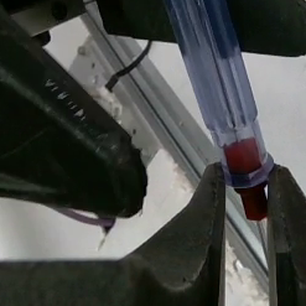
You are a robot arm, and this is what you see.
- Quick one: depth of the blue-handled screwdriver at (207, 68)? [centimetres]
- 12.4 centimeters
- What's the depth to the spot at (204, 201)? [centimetres]
- 11.3 centimeters
- The spot at (101, 219) and the spot at (180, 162): which of them is farther from the lens?
- the spot at (101, 219)
- the spot at (49, 82) or the spot at (69, 9) nearer to camera
- the spot at (49, 82)
- What distance separates the blue-handled screwdriver at (207, 68) from the spot at (125, 274)? [centimetres]
- 8.9 centimeters
- Report the depth value at the spot at (125, 274). [centimetres]
- 4.2 centimeters
- Distance, the spot at (101, 219) to the spot at (69, 9)? [centimetres]
- 39.9 centimeters
